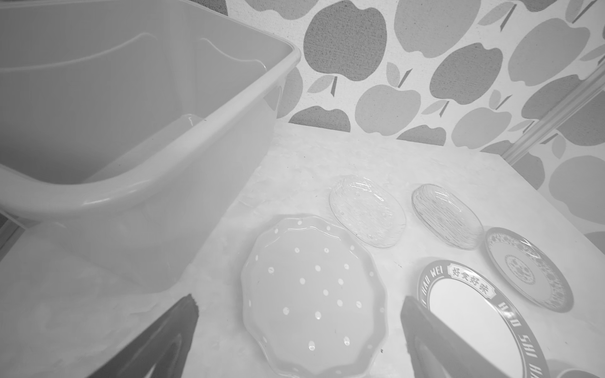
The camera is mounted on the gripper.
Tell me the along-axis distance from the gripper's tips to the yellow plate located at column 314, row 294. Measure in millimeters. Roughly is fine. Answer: 128 mm.
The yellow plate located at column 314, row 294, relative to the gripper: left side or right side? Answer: Right.
